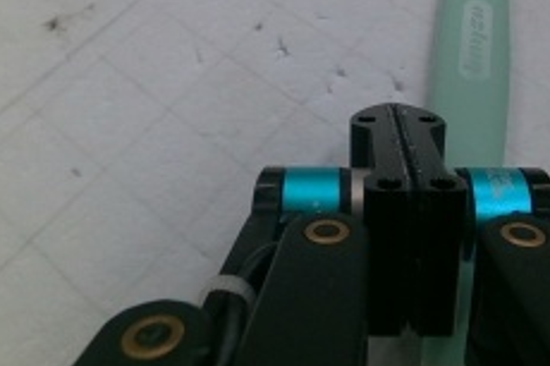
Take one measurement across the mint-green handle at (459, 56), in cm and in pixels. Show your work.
Actual size ≈ 1.8 cm
Edge pixels: (434, 56), (508, 56)
Size in pixels = 508 − 434 = 74 px
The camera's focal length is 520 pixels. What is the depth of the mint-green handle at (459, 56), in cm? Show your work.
Distance = focal length × actual size ÷ size in pixels = 520 × 1.8 ÷ 74 = 12.6 cm
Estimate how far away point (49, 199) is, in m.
0.110
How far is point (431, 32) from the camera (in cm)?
13.5
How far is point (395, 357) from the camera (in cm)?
8.7
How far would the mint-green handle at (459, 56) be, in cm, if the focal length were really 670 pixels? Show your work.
Distance = focal length × actual size ÷ size in pixels = 670 × 1.8 ÷ 74 = 16.3 cm
